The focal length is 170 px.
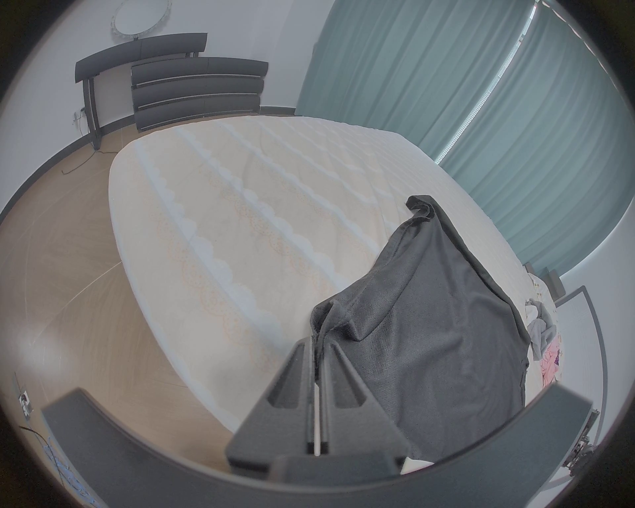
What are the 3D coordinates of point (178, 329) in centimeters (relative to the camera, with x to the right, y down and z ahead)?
(-10.1, 5.5, 9.7)

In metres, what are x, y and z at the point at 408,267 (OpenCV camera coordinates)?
(0.107, 0.015, 0.185)

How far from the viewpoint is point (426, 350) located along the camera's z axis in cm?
14.4

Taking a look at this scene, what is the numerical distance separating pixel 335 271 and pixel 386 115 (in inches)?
70.89

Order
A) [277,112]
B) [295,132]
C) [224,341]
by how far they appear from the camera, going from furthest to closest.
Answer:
[277,112] > [295,132] > [224,341]

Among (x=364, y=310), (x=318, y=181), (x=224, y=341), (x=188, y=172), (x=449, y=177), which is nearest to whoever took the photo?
(x=224, y=341)

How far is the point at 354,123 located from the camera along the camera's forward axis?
1491mm

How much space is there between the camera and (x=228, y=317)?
115 mm

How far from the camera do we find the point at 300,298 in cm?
14.2

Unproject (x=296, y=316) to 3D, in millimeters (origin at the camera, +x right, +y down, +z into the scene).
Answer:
(-17, 50, 133)

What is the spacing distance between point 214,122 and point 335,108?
186.0 centimetres

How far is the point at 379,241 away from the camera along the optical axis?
0.216 metres

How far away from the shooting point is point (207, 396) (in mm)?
85

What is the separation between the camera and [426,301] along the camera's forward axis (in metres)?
0.181

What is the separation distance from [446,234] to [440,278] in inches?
6.27

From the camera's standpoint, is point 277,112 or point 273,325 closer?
point 273,325

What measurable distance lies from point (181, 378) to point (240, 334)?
57 millimetres

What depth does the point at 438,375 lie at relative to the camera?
0.441 ft

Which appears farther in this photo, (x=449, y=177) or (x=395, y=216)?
(x=449, y=177)

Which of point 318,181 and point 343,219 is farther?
point 318,181

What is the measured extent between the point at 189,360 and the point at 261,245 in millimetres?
111

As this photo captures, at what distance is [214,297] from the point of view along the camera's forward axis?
4.66 inches

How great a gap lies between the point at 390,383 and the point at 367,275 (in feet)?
0.332
